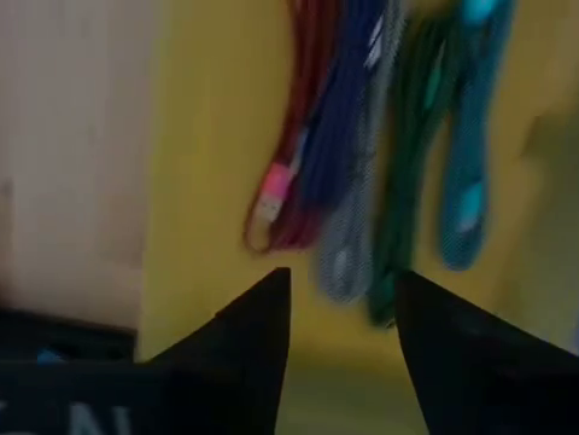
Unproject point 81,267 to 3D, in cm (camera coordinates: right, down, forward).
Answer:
(-12.0, 2.9, 23.1)

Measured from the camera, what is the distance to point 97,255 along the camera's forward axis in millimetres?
229

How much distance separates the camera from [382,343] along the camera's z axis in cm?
24.0

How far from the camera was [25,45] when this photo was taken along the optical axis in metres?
0.197

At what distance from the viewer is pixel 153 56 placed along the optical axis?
0.198 meters

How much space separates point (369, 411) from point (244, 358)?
0.184 metres

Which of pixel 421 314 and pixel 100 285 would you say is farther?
pixel 100 285

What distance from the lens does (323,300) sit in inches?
9.16

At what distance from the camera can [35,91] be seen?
204mm

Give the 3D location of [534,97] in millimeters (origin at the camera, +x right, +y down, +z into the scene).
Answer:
(128, -63, 196)

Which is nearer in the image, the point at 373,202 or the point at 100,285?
the point at 373,202

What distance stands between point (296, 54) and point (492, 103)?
0.105m

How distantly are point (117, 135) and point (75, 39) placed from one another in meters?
0.049

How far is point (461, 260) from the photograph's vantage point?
21.4 centimetres

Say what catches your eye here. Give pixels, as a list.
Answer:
- purple cable (346,181)
- magenta cable (288,169)
- teal cable (471,157)
- dark green cable (411,181)

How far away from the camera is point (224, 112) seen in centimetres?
20.3

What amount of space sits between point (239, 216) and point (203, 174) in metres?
0.030

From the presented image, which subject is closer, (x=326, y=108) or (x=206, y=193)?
(x=326, y=108)
